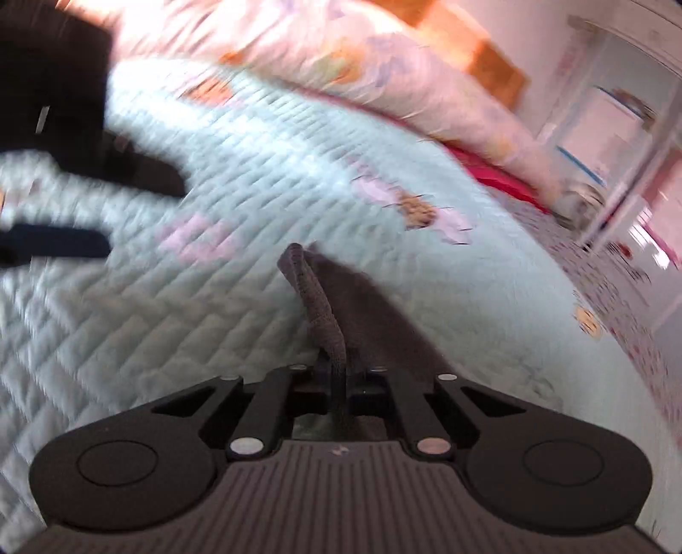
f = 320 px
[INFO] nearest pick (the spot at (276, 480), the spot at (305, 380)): spot at (276, 480)
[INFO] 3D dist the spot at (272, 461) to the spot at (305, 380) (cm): 4.2
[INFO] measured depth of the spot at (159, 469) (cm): 4.4
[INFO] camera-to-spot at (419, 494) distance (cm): 4.4
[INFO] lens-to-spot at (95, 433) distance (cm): 4.9
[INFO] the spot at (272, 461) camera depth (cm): 5.2
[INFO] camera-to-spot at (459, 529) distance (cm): 3.6
